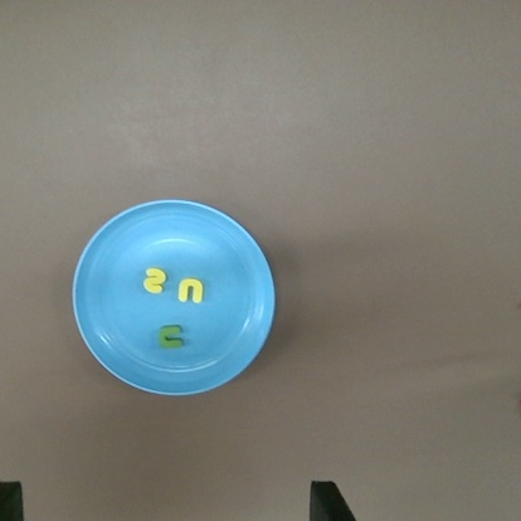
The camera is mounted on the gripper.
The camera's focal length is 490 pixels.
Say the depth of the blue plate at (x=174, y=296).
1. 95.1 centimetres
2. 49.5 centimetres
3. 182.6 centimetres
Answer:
2
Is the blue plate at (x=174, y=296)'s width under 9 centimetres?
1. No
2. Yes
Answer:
1
